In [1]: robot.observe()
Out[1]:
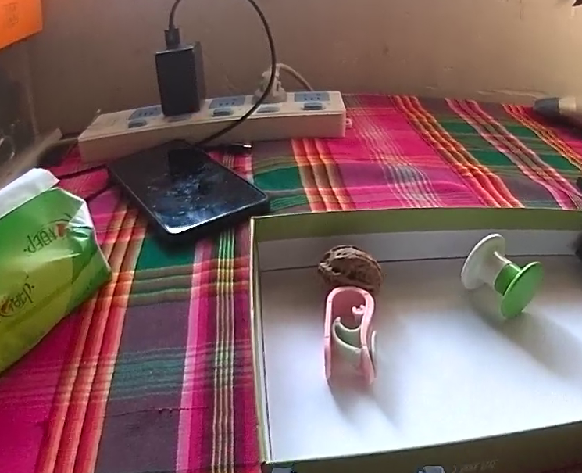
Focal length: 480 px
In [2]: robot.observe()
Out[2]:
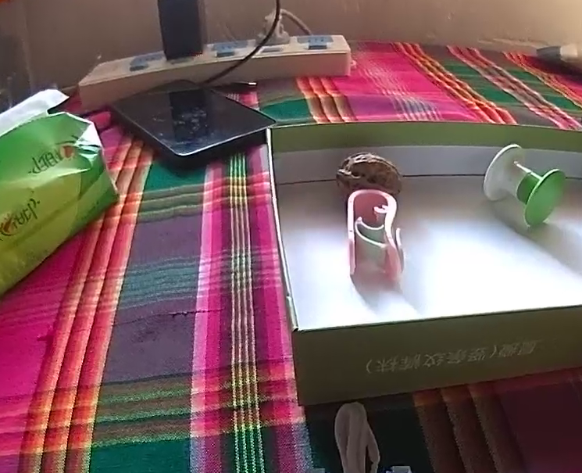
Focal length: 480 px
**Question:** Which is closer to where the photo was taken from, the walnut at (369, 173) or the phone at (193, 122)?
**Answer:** The walnut

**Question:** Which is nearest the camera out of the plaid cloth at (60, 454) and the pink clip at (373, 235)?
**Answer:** The plaid cloth

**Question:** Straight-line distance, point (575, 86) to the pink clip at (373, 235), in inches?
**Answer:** 16.6 inches

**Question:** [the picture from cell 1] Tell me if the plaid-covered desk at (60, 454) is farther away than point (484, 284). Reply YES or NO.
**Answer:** NO

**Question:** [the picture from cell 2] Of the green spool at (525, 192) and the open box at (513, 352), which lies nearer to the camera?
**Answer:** The open box

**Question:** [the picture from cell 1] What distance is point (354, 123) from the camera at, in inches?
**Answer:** 19.0 inches

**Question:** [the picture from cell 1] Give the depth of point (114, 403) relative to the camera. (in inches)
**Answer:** 7.8 inches

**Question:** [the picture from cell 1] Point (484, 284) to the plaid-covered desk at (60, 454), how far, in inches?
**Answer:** 9.1 inches

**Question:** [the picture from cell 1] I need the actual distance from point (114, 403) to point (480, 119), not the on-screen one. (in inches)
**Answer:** 18.5 inches

